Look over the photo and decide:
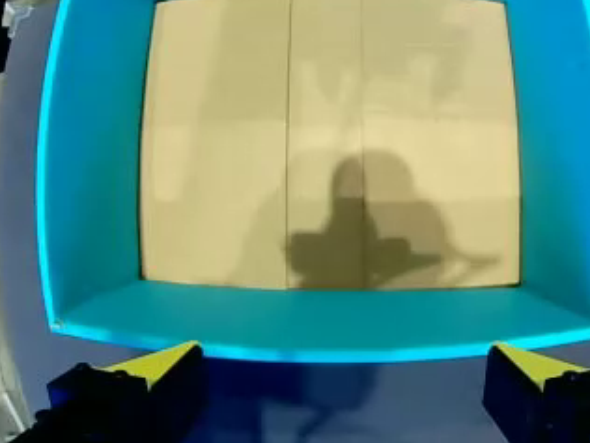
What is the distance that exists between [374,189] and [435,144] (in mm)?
68

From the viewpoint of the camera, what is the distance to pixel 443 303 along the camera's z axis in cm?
28.3

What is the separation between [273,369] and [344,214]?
0.529 ft

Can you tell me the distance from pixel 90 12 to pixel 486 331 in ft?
1.193

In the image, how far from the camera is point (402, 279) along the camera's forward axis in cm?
33.4

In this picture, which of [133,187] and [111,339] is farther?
[133,187]

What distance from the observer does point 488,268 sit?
1.059 ft

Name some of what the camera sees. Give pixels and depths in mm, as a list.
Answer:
- shoebox (331,131): 335 mm

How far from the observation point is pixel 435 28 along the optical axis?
1.037ft

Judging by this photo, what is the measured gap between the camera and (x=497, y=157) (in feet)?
1.039

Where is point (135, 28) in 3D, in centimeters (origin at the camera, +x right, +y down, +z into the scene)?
(-15.7, -17.7, 32.2)

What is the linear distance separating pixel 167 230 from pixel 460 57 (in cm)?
31.6

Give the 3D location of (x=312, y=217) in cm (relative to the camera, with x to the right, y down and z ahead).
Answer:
(1.5, -0.3, 34.1)

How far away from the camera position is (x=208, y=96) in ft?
1.138

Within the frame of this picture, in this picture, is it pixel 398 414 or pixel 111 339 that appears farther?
pixel 398 414

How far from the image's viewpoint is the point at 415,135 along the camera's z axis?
0.326m

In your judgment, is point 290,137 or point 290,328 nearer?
point 290,328

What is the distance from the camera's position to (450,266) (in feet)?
1.074
